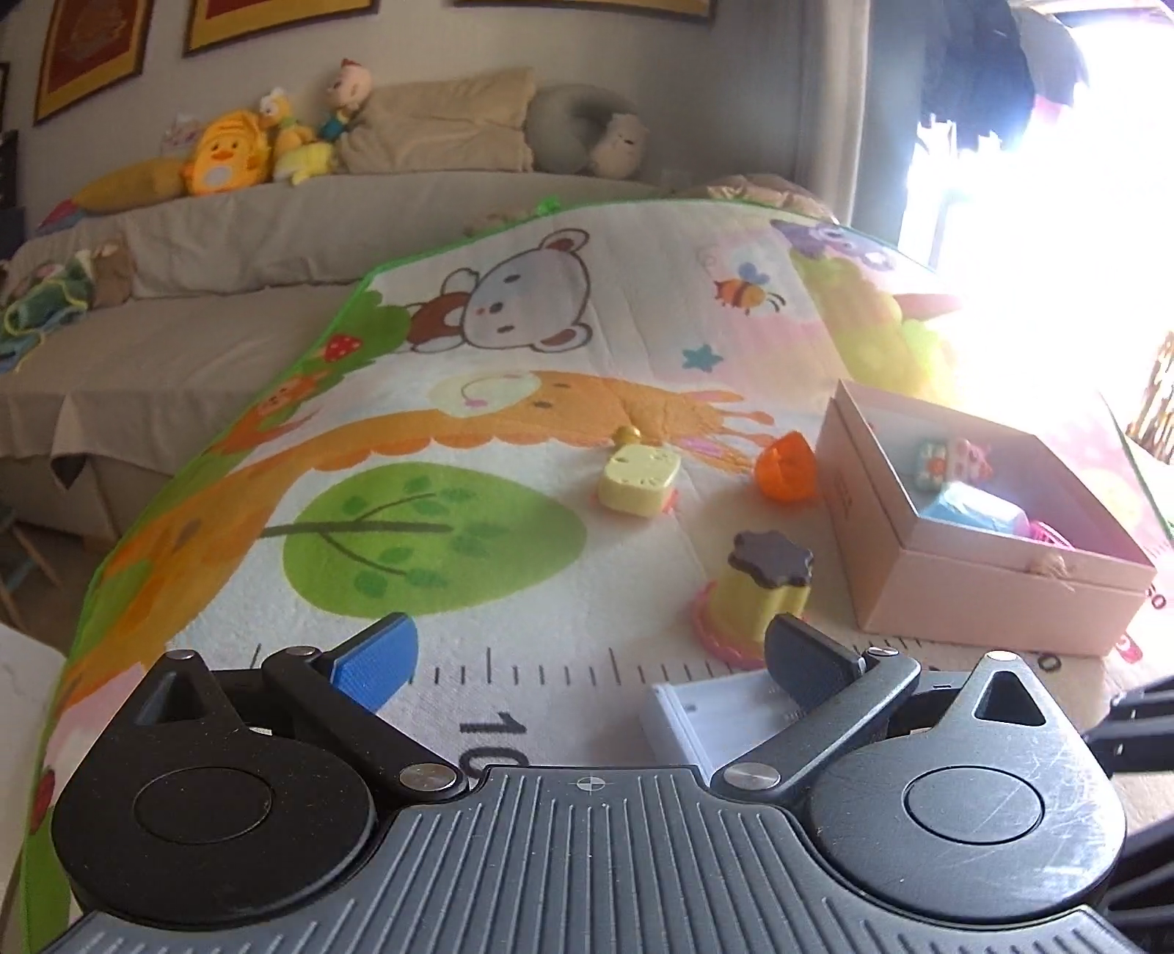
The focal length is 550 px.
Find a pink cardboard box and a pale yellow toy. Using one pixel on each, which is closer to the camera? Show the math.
Pink cardboard box: at (923, 577), depth ≈ 21.8 cm
Pale yellow toy: at (637, 478), depth ≈ 29.9 cm
Depths: 21.8 < 29.9
Answer: pink cardboard box
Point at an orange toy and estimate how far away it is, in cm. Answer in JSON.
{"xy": [784, 468], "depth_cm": 34.1}
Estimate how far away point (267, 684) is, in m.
0.080
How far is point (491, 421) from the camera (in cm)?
39.5
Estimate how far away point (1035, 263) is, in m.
1.705
